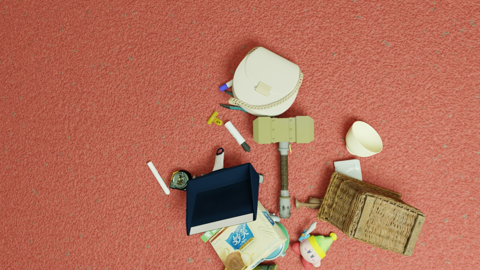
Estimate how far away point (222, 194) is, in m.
1.044
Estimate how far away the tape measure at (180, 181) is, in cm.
118.9
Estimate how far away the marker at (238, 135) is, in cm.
117.6
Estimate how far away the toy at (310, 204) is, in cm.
112.2
